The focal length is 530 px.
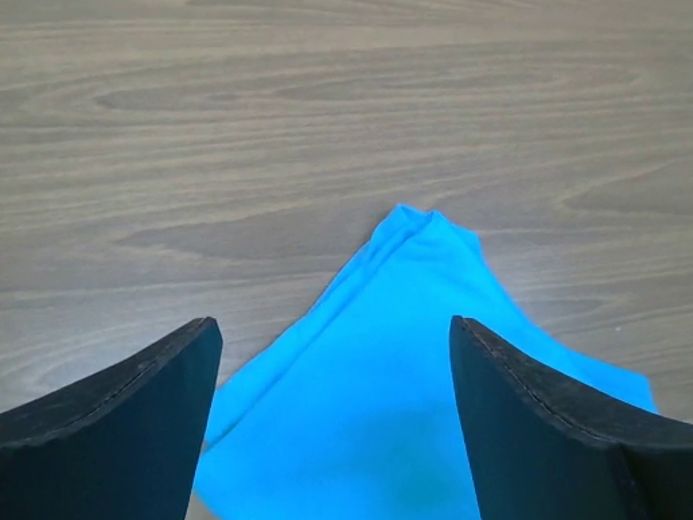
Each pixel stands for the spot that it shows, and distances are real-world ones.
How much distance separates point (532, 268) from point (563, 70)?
0.156m

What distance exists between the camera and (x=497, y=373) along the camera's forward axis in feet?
0.333

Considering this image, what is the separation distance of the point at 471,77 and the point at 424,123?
0.053 m

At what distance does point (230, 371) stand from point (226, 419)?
0.028 meters

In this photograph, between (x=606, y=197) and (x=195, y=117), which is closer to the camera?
(x=195, y=117)

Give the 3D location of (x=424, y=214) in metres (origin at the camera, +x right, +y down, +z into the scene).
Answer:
(0.051, -0.030, 0.346)

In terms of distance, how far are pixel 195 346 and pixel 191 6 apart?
1.009 ft

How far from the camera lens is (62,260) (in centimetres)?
31.2

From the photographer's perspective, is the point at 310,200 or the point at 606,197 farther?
the point at 606,197

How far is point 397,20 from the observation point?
380mm

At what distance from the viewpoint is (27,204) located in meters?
0.316

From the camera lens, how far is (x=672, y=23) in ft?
1.369

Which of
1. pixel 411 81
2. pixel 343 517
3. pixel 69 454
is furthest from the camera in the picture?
pixel 411 81

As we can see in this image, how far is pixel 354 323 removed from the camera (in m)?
0.324

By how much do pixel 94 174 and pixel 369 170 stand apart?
0.564 feet

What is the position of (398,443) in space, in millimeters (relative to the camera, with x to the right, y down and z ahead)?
(31, 108, 306)

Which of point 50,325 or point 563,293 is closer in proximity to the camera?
point 50,325

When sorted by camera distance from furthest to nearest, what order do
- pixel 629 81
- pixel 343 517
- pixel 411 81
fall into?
pixel 629 81
pixel 411 81
pixel 343 517

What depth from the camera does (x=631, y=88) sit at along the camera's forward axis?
0.397 m

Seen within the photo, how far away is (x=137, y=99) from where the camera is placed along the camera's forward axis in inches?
13.36

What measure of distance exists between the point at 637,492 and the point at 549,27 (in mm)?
418

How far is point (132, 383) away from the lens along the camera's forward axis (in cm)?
9.5

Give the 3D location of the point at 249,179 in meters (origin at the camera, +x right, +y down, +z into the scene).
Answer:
(-0.062, -0.051, 0.338)
